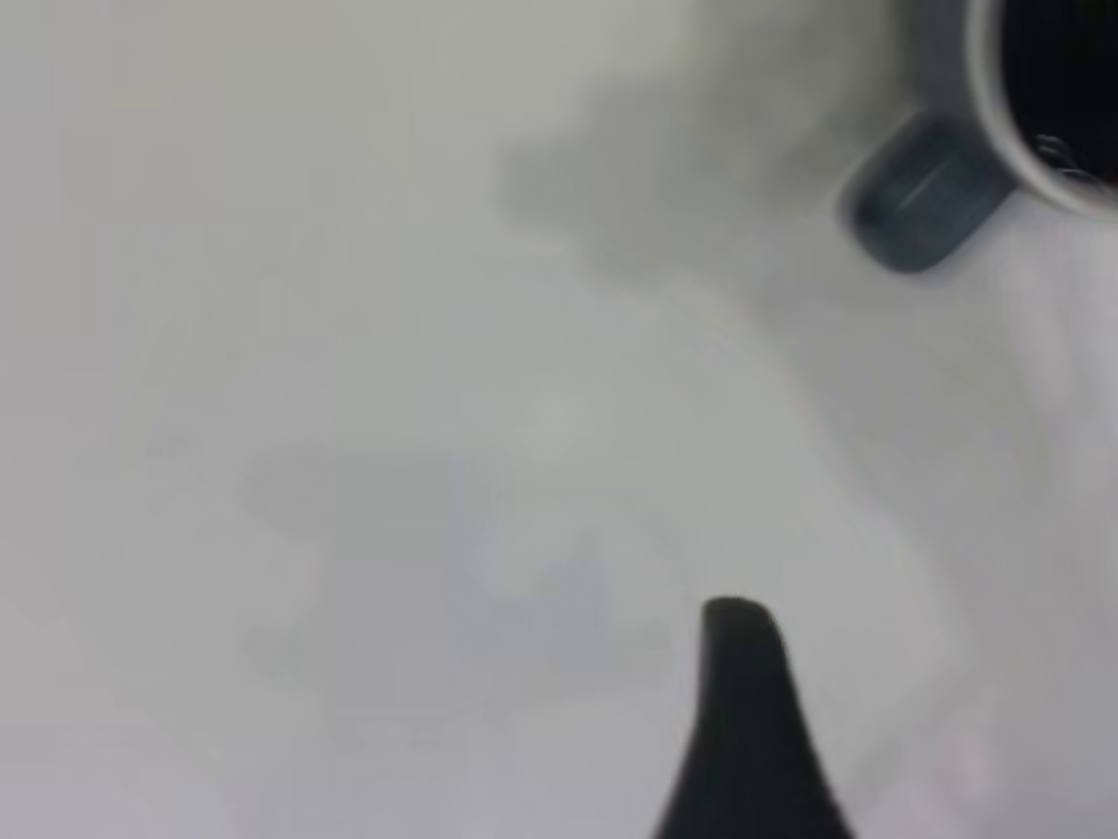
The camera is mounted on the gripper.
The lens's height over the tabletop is 342 mm.
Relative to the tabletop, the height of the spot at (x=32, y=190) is 0 mm.
